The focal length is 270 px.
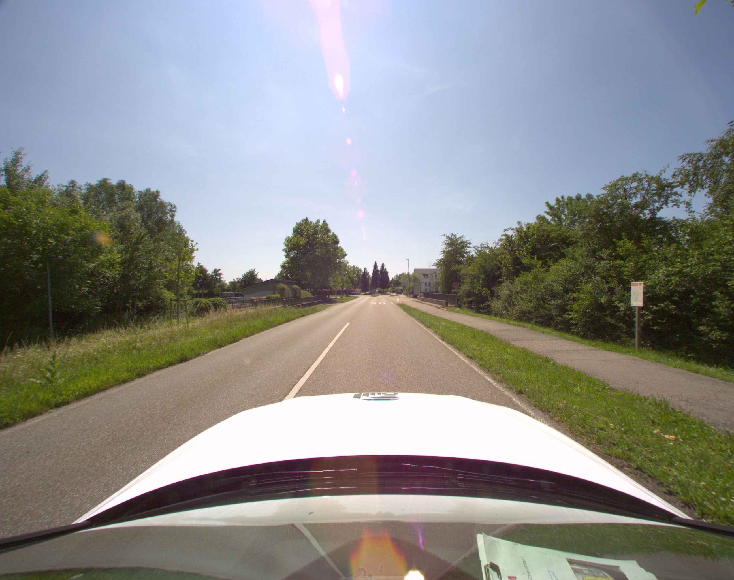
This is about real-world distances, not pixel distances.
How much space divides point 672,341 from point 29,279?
80.0 ft

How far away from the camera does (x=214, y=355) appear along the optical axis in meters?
6.81

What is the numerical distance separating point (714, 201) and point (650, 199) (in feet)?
22.7

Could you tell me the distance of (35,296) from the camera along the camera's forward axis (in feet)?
48.0

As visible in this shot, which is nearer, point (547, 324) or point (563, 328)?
point (563, 328)

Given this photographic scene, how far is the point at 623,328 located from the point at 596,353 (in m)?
2.60

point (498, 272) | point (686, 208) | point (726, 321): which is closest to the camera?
point (726, 321)

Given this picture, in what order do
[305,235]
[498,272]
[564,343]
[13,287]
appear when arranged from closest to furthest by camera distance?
[564,343] → [13,287] → [498,272] → [305,235]

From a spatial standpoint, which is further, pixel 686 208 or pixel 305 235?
pixel 305 235

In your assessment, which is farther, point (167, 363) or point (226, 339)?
point (226, 339)

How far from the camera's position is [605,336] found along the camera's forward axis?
8868 mm

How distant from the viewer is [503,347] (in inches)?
265

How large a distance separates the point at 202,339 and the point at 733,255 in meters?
13.3

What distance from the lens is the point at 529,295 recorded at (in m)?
14.4

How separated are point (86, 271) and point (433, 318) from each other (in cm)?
1940

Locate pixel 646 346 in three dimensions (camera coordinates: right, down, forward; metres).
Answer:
(7.58, 1.57, 7.59)

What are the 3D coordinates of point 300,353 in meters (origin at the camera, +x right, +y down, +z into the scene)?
(-1.71, 1.53, 6.51)

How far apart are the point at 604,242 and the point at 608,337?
3.61 m

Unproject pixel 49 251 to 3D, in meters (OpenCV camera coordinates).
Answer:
(-15.91, -1.81, 13.55)

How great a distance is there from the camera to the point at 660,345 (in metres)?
7.45

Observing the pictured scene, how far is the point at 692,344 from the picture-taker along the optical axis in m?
6.61

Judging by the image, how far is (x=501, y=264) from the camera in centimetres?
1986

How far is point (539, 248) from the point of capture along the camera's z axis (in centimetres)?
1702
